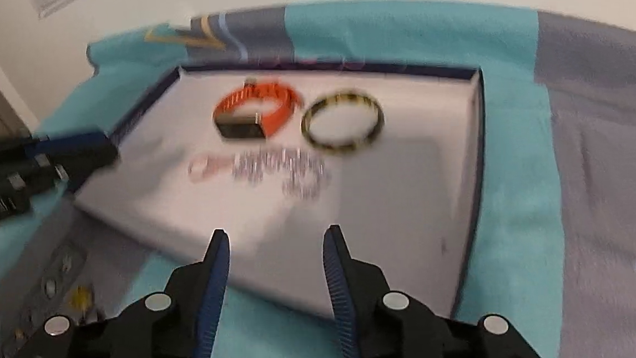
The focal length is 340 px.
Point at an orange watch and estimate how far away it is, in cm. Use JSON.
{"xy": [233, 125], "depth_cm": 25.9}
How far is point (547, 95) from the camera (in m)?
0.191
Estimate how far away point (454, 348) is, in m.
0.062
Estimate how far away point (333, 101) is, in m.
0.265
